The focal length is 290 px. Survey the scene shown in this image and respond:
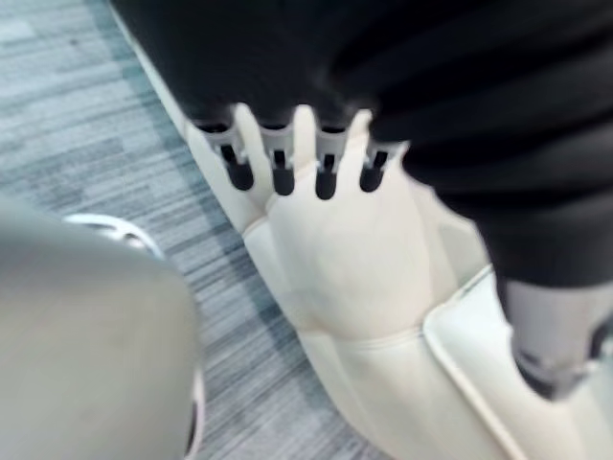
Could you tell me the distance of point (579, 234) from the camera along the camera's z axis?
6.6cm

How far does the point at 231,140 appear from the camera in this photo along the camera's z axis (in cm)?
12.6

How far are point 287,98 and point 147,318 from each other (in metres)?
0.148

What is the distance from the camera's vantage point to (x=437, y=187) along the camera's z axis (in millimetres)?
78

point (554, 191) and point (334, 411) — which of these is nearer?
point (554, 191)

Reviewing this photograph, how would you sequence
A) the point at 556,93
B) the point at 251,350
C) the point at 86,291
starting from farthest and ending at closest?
1. the point at 251,350
2. the point at 86,291
3. the point at 556,93

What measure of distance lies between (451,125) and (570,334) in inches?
2.90

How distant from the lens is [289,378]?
592mm

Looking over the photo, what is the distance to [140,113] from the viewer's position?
592 mm

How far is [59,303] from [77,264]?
0.073 feet

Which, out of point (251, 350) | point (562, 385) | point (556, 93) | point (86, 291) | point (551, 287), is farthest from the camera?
point (251, 350)

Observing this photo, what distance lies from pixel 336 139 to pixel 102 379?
0.161 meters

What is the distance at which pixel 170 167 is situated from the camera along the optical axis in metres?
0.594

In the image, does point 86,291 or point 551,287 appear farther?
point 86,291

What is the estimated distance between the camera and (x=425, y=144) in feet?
0.235

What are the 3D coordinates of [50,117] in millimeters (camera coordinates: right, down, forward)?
(-489, -225, 536)

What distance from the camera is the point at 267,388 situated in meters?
0.575

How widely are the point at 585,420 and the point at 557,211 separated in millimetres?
223

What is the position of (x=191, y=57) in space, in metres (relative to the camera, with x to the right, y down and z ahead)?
(-0.030, -0.044, 0.070)

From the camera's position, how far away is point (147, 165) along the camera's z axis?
578 mm

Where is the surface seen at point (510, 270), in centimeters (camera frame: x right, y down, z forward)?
(5.6, 0.9, 8.4)

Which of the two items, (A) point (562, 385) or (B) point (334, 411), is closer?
(A) point (562, 385)

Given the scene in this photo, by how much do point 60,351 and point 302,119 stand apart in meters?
0.240
